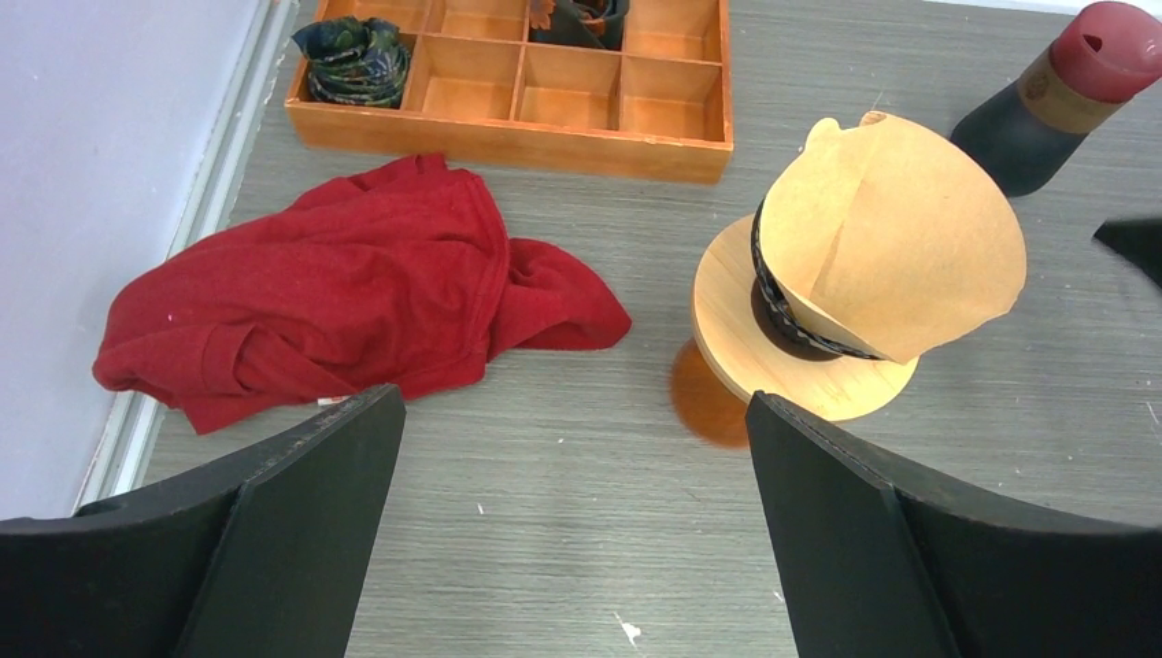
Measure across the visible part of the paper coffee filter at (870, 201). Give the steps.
True size ≈ 9.8 cm
Edge pixels: (827, 120), (945, 342)
Size in pixels = √((945 - 827)² + (342 - 120)²) = 251 px
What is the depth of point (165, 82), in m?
0.464
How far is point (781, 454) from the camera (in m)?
0.124
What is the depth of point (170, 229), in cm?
48.6
